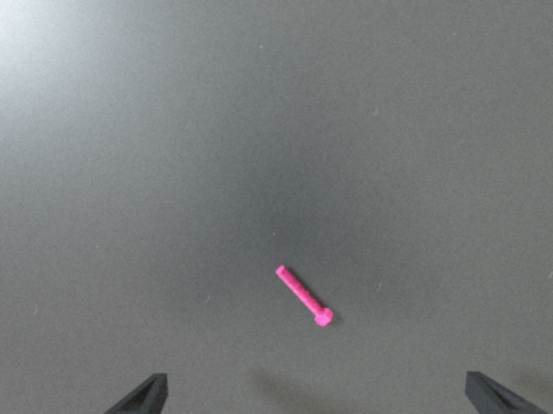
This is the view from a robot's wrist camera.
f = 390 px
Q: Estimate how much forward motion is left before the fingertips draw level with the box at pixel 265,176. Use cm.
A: Approx. 2.1 centimetres.
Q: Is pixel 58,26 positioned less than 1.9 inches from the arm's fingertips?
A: No.
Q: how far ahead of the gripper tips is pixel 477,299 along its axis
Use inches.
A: Approx. 0.9 inches.
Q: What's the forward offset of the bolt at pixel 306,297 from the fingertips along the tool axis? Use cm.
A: Approx. 1.8 centimetres.
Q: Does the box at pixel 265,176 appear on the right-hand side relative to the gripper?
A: No.
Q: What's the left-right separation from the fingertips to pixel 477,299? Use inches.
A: Right: 2.1 inches.
